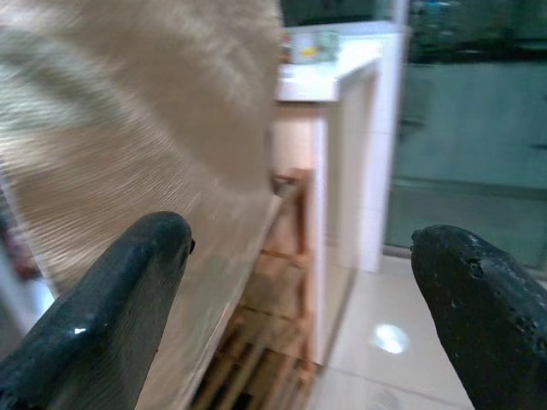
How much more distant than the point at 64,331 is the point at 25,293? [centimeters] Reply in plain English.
Roughly 16.4 cm farther from the camera.
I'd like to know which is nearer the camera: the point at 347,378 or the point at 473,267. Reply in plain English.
Closer: the point at 473,267
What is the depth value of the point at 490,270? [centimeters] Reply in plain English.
Estimated at 6.9 cm.
